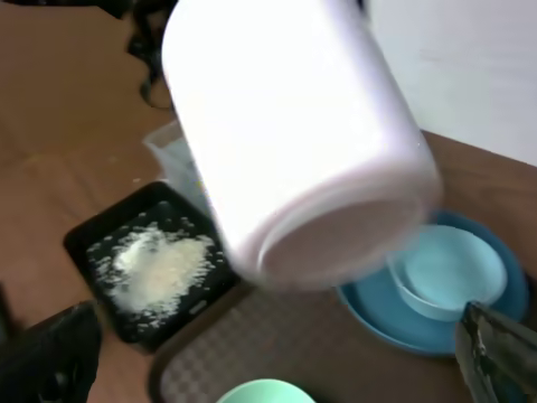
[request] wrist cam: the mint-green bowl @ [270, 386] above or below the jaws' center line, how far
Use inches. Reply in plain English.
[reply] Aligning the fingers with the mint-green bowl @ [270, 386], as seen in the wrist camera, takes a vertical move of 9.2 inches down.
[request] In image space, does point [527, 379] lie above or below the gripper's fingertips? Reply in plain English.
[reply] Point [527, 379] appears below the gripper's fingertips in the shot.
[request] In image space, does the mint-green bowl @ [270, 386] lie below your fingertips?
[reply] Yes.
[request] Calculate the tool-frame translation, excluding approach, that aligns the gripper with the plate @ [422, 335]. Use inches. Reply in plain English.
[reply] Lining the jaws up with the plate @ [422, 335] requires a translation of 6.4 inches to the right and 9.0 inches down.
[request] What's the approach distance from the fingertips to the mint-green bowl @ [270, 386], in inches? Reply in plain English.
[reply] The approach depth from the fingertips to the mint-green bowl @ [270, 386] is about 6.6 inches.
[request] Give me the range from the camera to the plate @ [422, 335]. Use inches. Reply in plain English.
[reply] The plate @ [422, 335] appears at a camera distance of 15.6 inches.
